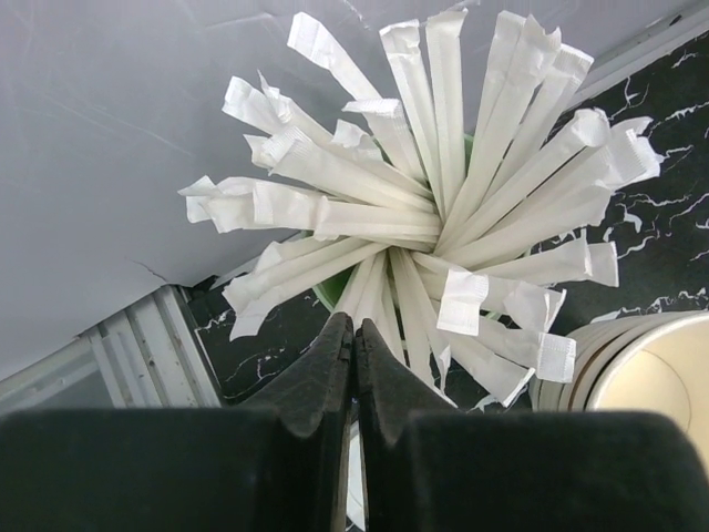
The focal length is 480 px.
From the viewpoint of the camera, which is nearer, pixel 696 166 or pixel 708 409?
pixel 708 409

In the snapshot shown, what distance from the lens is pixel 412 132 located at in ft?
0.659

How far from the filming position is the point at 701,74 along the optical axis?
34.9 cm

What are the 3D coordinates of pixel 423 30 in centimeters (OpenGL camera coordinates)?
(3.6, 12.3, -25.0)

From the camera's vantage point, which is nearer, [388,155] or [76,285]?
[388,155]

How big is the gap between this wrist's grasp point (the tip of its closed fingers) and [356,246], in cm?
5.7

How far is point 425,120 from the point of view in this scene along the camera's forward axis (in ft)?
0.658

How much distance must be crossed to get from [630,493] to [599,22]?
0.401 meters

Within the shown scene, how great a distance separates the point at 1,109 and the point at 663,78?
412mm

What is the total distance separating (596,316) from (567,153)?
21.8 centimetres

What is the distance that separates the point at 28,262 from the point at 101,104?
131 millimetres

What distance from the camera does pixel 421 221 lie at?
20.7 centimetres

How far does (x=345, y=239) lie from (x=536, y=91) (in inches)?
3.66

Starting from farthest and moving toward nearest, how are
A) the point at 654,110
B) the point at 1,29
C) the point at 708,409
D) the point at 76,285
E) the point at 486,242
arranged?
the point at 654,110, the point at 76,285, the point at 708,409, the point at 486,242, the point at 1,29

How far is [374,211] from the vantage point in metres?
0.191

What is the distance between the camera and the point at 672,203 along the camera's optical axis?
34.1 centimetres

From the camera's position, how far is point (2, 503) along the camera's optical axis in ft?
0.097

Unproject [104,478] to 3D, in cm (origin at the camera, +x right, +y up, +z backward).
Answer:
(-1.6, -1.4, -3.0)

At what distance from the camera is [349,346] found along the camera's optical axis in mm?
126

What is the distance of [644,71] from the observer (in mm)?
358

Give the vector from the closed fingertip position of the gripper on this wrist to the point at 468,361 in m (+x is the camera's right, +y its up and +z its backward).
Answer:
(0.040, -0.014, -0.017)

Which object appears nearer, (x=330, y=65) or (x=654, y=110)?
(x=330, y=65)

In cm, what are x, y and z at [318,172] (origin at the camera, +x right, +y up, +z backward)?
(-1.2, 3.2, -16.7)

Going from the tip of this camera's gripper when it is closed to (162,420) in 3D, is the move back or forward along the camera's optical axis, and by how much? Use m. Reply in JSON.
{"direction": "back", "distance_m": 0.116}

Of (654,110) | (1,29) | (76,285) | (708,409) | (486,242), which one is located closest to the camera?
(1,29)

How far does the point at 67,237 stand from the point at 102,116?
0.100m

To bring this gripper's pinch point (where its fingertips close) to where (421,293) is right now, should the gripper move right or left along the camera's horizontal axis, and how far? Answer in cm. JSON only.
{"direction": "right", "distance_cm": 2.7}
